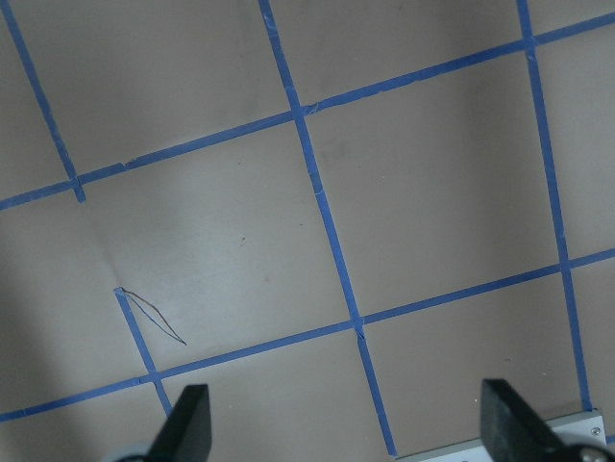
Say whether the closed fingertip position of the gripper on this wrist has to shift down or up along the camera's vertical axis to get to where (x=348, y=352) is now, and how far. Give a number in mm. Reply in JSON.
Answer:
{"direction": "down", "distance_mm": 84}

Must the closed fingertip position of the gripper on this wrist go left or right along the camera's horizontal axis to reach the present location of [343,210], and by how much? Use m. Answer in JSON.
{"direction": "right", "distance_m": 0.025}

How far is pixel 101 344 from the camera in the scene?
0.517 meters

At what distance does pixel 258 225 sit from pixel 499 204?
0.260 m

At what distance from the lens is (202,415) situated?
0.135 m

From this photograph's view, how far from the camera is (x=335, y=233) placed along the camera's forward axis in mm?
486

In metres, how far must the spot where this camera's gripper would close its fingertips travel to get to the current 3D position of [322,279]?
0.338

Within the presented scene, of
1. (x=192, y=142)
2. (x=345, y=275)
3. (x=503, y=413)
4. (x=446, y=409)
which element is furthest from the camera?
(x=446, y=409)

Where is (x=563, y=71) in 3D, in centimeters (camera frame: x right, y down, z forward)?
(25.5, -16.0, 44.6)

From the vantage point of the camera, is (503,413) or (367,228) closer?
(503,413)

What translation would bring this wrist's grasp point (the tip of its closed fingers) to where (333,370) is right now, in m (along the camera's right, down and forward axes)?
(0.017, 0.106, 0.365)

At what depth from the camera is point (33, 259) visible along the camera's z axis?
0.493 meters

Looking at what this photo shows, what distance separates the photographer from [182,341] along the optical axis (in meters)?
0.515

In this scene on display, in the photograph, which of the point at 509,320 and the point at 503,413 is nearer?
the point at 503,413

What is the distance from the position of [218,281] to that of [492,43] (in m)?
0.375

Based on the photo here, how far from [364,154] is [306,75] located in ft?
0.324

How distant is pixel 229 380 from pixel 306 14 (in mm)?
408

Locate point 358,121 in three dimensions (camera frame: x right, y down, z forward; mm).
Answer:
(51, -112, 458)

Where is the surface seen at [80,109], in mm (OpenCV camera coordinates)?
(-234, -124, 455)

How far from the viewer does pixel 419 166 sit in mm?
469

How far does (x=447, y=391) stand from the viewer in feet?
1.746

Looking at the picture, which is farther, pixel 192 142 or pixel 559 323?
pixel 559 323

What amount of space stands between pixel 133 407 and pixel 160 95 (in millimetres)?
364

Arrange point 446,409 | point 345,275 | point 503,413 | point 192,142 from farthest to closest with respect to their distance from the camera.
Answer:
point 446,409
point 345,275
point 192,142
point 503,413

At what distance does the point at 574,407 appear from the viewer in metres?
0.537

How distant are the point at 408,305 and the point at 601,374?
0.820ft

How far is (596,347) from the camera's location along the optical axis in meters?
0.519
